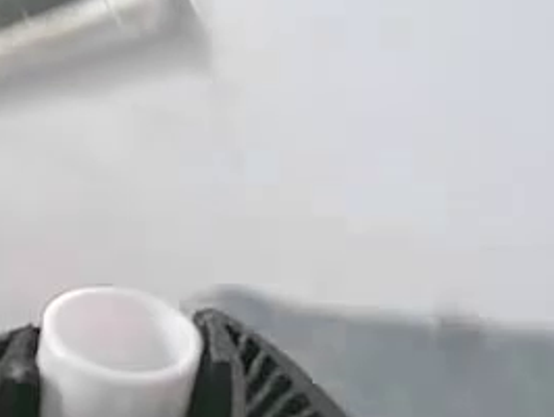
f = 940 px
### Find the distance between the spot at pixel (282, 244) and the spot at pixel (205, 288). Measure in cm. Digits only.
14.2

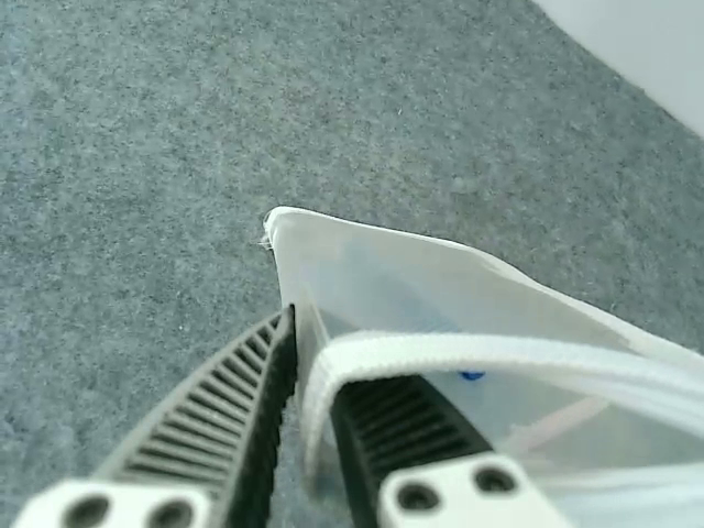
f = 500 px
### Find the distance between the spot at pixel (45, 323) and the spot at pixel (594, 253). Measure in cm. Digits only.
35.6

